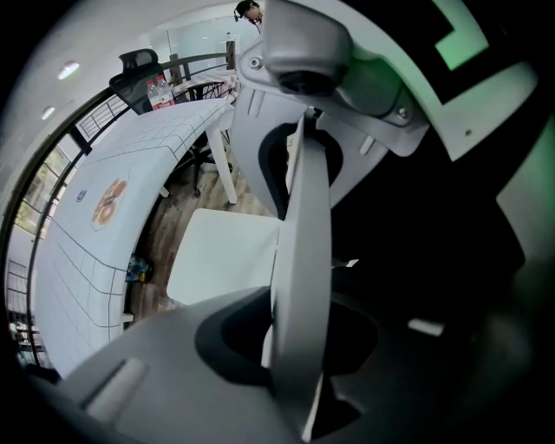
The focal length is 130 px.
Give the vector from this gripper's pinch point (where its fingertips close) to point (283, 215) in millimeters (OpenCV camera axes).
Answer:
(-5, -60, 13)

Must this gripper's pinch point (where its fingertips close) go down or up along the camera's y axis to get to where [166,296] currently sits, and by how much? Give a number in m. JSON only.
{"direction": "down", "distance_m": 0.469}

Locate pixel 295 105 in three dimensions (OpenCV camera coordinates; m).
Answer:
(0.008, -0.059, 0.053)

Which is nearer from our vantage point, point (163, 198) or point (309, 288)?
point (309, 288)

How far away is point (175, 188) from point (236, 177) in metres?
0.61

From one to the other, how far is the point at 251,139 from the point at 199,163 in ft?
4.29

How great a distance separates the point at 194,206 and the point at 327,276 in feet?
3.92

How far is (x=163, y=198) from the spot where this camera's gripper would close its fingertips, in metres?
1.44

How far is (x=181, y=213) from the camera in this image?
94.4 cm

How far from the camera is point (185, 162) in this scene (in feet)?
3.33

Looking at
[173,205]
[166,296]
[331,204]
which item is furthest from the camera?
[173,205]

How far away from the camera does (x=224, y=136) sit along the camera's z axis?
1430 millimetres

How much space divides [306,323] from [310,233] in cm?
4.6

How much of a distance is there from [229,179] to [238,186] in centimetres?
30.6

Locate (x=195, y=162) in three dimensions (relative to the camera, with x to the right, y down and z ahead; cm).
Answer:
(-77.2, -54.3, 100.9)

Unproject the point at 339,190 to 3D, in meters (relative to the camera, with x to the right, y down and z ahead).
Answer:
(0.044, -0.024, 0.092)

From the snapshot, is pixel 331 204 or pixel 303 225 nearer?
pixel 303 225

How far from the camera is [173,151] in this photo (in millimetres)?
257

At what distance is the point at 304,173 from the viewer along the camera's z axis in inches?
3.46

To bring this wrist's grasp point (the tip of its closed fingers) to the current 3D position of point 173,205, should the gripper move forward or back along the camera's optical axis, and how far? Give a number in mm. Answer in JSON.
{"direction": "forward", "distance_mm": 854}

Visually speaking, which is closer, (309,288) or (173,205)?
(309,288)

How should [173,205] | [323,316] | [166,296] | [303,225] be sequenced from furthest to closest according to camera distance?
1. [173,205]
2. [166,296]
3. [303,225]
4. [323,316]

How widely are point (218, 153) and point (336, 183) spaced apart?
0.71 meters

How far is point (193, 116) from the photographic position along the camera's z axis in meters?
0.31

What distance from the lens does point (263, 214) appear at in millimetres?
1013

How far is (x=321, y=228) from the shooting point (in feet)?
0.24

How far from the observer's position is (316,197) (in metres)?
0.08
